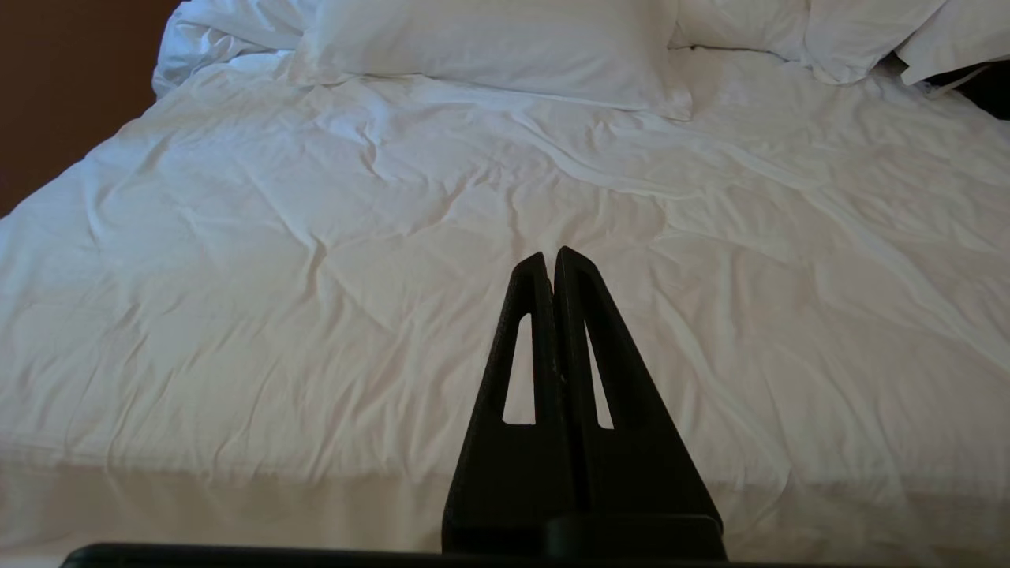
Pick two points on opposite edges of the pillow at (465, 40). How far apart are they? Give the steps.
Real span ≈ 73.8 cm
Endpoints: (310, 26), (667, 59)
Span in pixels = √((667 - 310)² + (59 - 26)²) = 359 px
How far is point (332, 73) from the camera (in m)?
1.041
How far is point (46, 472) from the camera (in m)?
0.493
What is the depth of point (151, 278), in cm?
61.1
